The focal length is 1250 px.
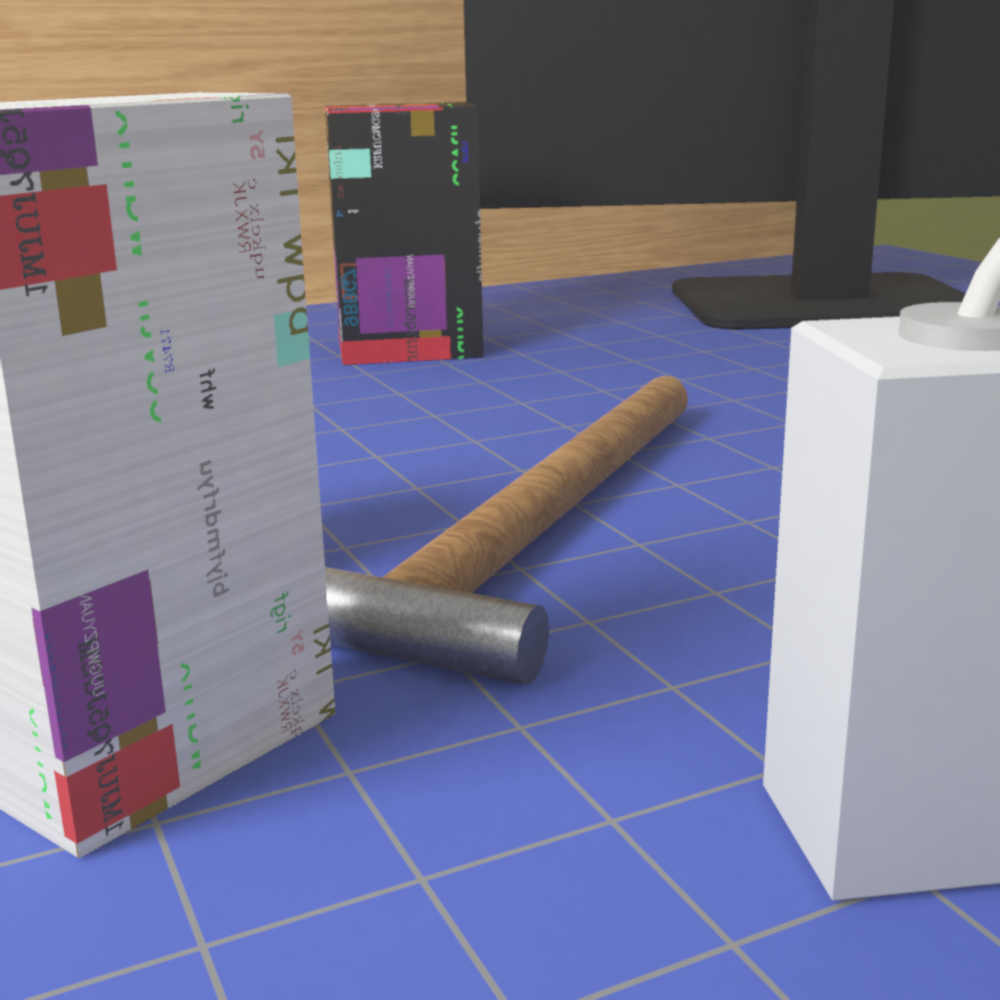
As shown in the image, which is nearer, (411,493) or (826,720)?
(826,720)

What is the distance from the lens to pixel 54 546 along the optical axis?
30.4 cm

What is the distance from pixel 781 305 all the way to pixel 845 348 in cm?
69.3

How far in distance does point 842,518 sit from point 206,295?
169mm

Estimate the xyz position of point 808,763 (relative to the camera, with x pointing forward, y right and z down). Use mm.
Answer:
(316, 78, 66)

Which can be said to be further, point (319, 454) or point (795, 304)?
point (795, 304)

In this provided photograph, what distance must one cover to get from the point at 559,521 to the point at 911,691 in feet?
0.916

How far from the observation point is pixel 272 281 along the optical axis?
1.119 feet

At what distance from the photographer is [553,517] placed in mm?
533

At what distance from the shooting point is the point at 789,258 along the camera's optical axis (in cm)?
121.5

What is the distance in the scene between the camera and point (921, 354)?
0.272 metres

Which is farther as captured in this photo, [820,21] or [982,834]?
[820,21]

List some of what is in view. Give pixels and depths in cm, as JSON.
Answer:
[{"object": "monitor", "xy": [745, 126], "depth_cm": 94.6}]

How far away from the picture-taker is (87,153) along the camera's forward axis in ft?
0.950

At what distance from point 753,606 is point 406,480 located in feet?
0.680

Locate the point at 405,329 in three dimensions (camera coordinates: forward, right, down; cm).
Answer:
(83.5, -6.3, -11.4)

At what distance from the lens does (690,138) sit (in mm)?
947

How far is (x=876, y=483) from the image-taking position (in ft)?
0.881
